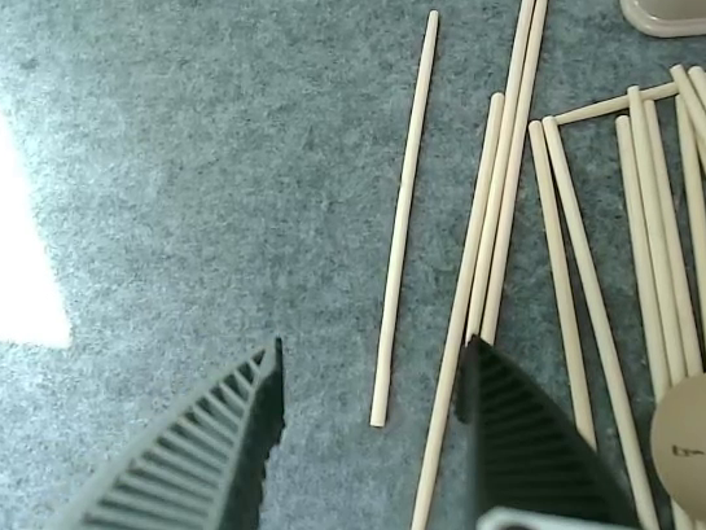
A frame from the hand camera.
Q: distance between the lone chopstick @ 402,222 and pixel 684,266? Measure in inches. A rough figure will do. The distance from the lone chopstick @ 402,222 to pixel 684,266 is 4 inches.
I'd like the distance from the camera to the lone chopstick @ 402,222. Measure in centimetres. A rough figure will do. The camera is separated from the lone chopstick @ 402,222 by 26 centimetres.
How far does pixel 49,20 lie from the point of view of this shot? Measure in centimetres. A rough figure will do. Seen from the camera, pixel 49,20 lies at a depth of 31 centimetres.
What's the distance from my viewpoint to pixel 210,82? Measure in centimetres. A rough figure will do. The z-distance from the camera to pixel 210,82 is 29 centimetres.
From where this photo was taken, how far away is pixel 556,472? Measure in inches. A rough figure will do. Pixel 556,472 is at a depth of 4 inches.
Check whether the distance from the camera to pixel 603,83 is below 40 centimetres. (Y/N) Y
